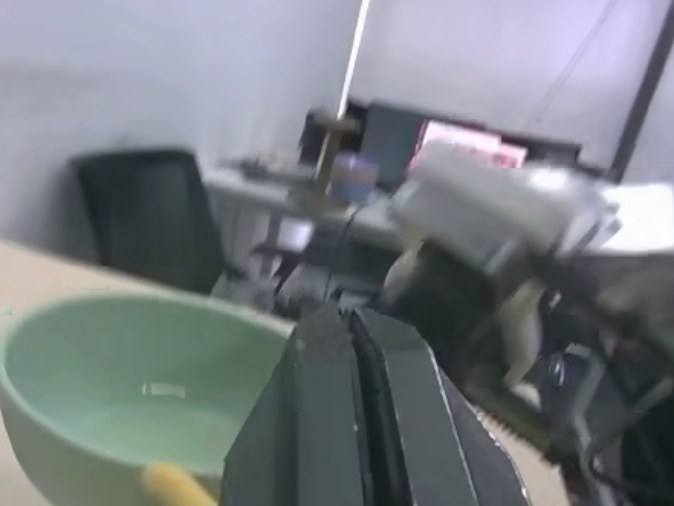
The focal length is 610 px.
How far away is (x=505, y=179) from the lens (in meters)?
0.195

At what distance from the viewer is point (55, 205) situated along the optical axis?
36.90 inches

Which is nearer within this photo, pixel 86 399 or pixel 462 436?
pixel 462 436

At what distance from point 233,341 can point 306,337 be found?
0.201 metres

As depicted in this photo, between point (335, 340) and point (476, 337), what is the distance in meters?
0.144

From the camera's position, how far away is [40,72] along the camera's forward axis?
84.9 centimetres

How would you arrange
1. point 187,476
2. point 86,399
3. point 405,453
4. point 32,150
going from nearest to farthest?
point 405,453
point 187,476
point 86,399
point 32,150

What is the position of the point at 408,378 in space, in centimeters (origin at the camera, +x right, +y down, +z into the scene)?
(0.8, 1.5, 7.1)

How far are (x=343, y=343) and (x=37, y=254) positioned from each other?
90.4 centimetres

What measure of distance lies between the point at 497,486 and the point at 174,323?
22.7 cm

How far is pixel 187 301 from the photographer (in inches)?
10.83

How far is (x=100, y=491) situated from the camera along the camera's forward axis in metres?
0.176

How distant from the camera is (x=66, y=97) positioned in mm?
900

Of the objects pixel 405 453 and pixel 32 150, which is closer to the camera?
pixel 405 453

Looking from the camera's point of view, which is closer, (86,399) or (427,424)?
(427,424)

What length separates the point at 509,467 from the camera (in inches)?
2.57

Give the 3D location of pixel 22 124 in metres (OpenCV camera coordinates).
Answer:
(-0.447, -0.183, 0.841)

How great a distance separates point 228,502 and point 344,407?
0.052 ft

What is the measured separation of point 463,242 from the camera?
19.5 cm

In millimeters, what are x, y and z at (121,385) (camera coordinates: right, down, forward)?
(-92, 57, 249)

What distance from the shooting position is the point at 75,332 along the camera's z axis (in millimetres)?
241

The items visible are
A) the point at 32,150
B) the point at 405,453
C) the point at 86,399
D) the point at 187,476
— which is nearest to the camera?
the point at 405,453

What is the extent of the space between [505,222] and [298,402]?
14.2 centimetres
